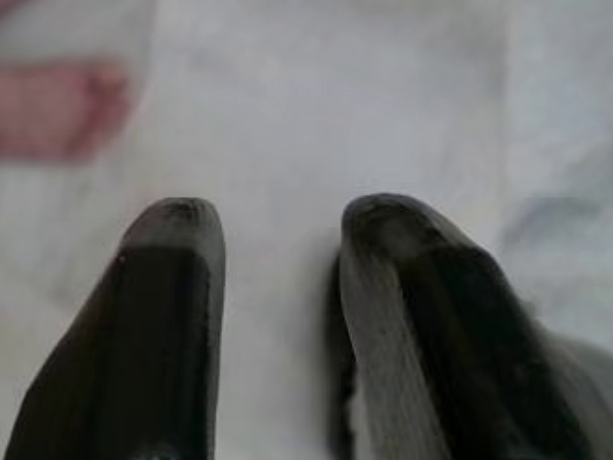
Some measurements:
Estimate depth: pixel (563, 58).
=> 0.723 meters
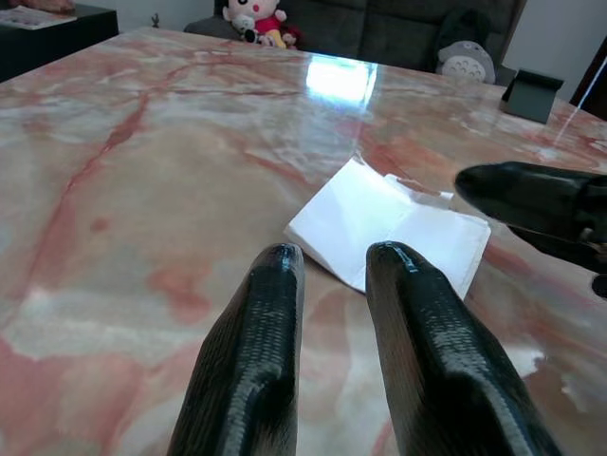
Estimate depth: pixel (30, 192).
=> 0.252 meters
